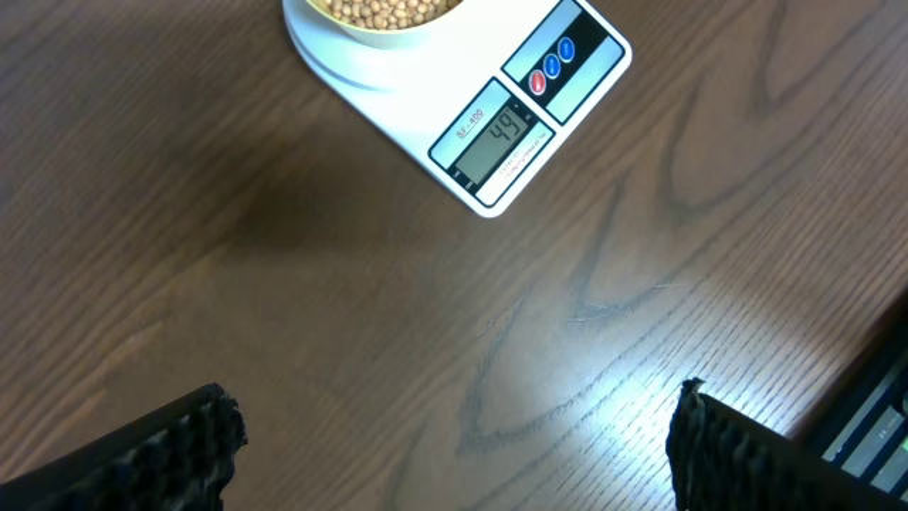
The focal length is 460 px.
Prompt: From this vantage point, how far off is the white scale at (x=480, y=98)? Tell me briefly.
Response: About 29.7 cm.

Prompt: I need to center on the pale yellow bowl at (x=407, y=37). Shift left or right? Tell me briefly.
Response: Left.

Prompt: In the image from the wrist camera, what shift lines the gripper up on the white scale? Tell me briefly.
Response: You'd go 1.5 cm right and 3.3 cm up.

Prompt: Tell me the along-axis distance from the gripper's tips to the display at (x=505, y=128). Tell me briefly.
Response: Approx. 23.4 cm.

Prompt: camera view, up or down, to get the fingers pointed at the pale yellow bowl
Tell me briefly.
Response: Camera frame says up.

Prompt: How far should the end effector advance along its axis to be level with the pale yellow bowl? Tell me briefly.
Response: I'd say 20.9 cm.

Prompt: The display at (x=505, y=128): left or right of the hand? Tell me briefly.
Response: From what I can see, right.

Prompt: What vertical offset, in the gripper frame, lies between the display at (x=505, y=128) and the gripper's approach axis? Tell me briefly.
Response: The display at (x=505, y=128) is 1.5 cm up.

